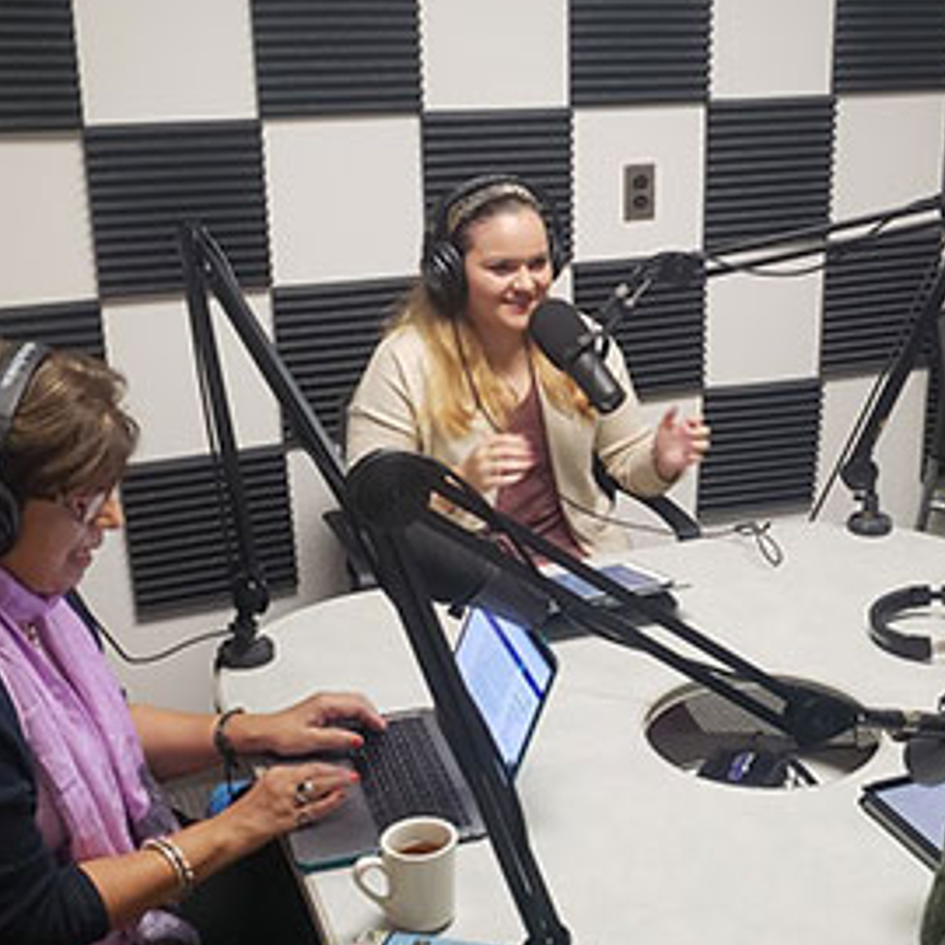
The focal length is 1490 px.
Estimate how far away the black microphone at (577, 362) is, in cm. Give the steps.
Edge pixels: (538, 305), (625, 399)
Real span parallel to the image plane ≈ 16.6 cm
Apparent span = √((625 − 538)² + (399 − 305)²) = 128 px
Depth = focal length × real span / apparent span = 1490 × 16.6 / 128 = 193.2 cm
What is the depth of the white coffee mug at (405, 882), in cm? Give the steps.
Edge pixels: (412, 816), (411, 932)
Real span parallel to the image plane ≈ 11.5 cm
Apparent span = √((412 − 411)² + (932 − 816)²) = 116 px
Depth = focal length × real span / apparent span = 1490 × 11.5 / 116 = 147.7 cm
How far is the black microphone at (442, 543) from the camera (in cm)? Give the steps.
Edge pixels: (386, 451), (534, 629)
Real span parallel to the image plane ≈ 18.1 cm
Apparent span = √((534 − 386)² + (629 − 451)²) = 231 px
Depth = focal length × real span / apparent span = 1490 × 18.1 / 231 = 116.7 cm
